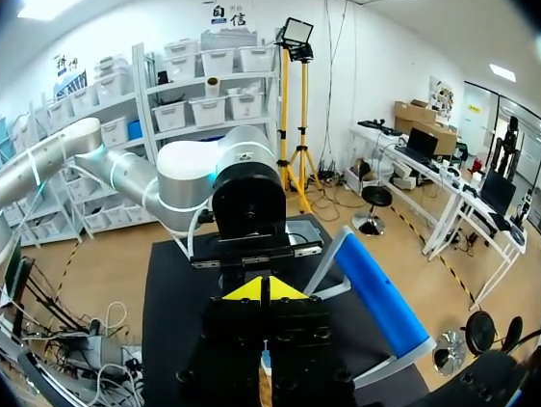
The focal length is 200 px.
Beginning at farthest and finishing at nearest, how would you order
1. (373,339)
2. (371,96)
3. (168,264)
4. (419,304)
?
1. (371,96)
2. (419,304)
3. (168,264)
4. (373,339)

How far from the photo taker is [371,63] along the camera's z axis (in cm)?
208.1

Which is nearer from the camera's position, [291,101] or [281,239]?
[281,239]

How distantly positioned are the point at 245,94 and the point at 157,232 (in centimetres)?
158.3

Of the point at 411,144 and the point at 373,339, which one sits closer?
the point at 373,339

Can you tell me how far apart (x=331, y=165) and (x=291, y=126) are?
0.870 meters

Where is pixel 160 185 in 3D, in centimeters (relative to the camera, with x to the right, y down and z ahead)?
(-18.4, -3.0, 30.4)

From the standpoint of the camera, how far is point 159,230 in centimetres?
189.2

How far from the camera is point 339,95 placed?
228.1cm

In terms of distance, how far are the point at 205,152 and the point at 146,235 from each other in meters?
1.956

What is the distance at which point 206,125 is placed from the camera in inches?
60.98

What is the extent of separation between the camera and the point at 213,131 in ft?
7.034

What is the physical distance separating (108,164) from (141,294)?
1373 mm

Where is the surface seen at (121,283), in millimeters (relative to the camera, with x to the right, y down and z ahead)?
(-1289, 688, 1316)

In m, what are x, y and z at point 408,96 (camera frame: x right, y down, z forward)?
(2.351, -1.809, 2.505)

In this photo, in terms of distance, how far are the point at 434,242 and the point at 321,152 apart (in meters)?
1.820

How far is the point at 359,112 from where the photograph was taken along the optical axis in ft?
8.136

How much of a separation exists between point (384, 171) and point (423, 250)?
4.229ft

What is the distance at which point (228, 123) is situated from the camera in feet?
5.326

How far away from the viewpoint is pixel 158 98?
1.584 m

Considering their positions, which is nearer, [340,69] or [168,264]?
[168,264]

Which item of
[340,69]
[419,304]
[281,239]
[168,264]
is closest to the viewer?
[281,239]

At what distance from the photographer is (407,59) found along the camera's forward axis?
6.928ft
